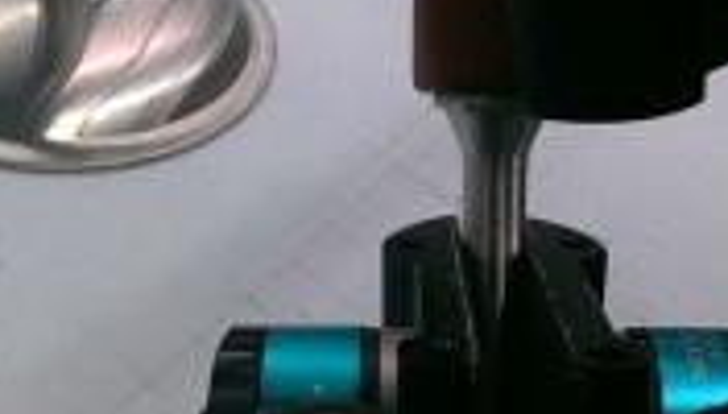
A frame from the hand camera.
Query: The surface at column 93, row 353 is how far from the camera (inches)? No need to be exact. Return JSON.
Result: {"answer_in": 9}
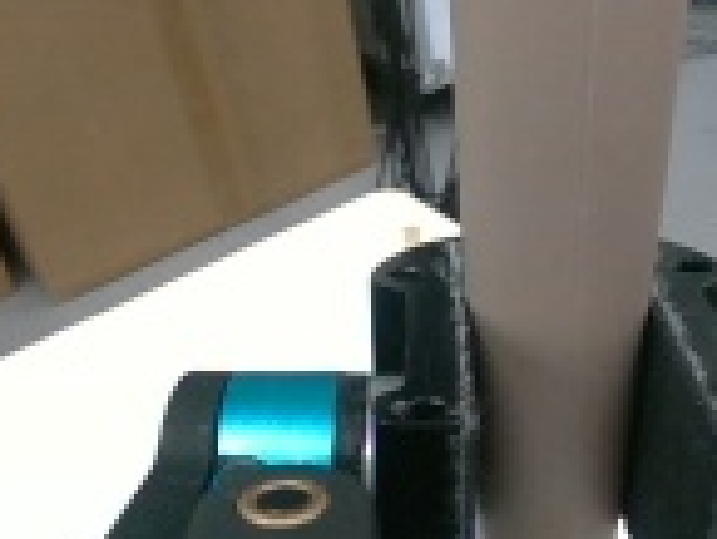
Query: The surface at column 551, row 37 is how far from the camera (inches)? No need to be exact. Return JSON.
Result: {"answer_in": 3}
